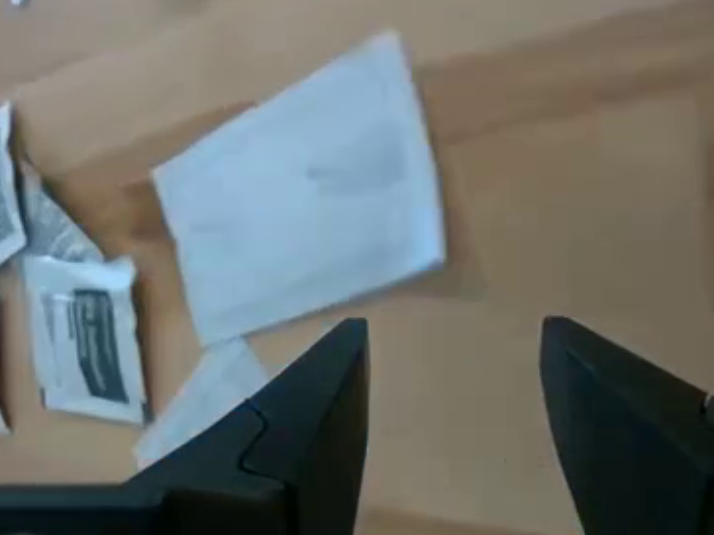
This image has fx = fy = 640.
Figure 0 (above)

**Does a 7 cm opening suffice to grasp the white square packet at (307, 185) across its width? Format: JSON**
{"value": true}

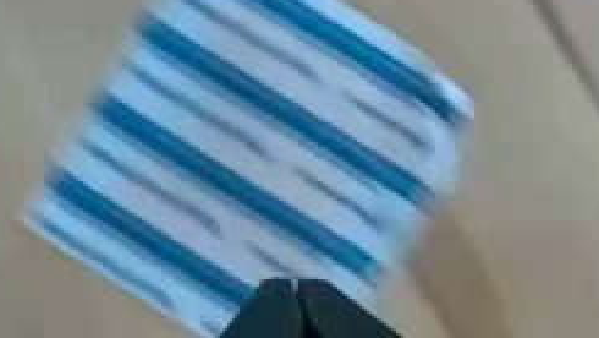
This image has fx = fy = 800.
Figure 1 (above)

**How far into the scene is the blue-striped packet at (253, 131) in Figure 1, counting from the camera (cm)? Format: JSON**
{"value_cm": 14.2}

